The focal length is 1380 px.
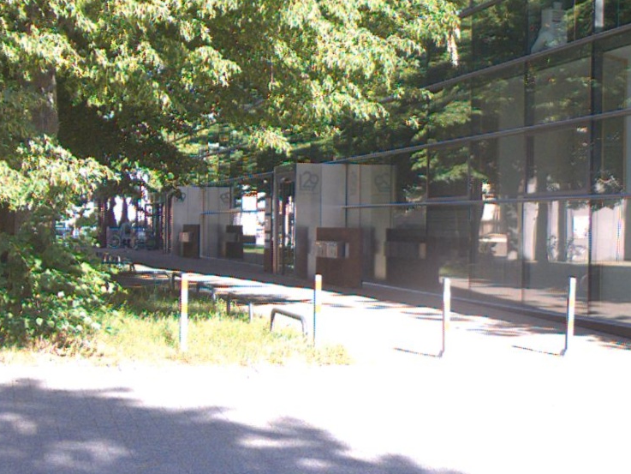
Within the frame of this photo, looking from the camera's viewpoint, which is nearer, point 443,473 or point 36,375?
point 443,473

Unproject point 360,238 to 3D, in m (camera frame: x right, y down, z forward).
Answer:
(0.93, 0.04, 29.21)

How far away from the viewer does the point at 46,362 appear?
14.7 metres

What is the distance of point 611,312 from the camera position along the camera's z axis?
2309 centimetres

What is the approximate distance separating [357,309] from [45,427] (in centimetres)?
1270

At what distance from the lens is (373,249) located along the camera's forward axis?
33.7 metres

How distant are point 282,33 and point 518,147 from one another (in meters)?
10.1

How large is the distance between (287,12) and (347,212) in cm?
1866

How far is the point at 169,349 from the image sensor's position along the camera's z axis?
15.5m

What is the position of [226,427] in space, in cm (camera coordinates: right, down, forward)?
(-73, 148, 1125)

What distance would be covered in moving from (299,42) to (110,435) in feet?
20.9

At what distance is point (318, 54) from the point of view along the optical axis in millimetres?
16635

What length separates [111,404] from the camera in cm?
1221

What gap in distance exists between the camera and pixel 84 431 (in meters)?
10.9

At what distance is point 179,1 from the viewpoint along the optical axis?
1183 cm

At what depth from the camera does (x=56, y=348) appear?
49.4 ft

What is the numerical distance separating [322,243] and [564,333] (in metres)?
12.9

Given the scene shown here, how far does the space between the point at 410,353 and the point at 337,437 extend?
5679mm

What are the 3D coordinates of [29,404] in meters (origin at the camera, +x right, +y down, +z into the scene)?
(-2.52, 1.40, 12.14)
